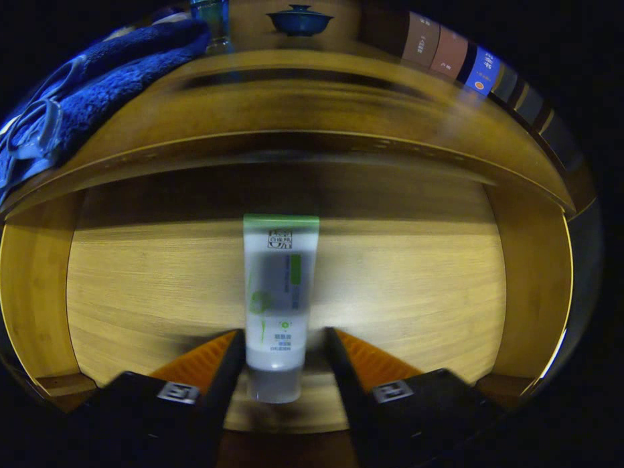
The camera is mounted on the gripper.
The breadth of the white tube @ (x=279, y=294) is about 1.5 in.
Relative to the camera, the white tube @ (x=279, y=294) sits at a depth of 4.9 in.
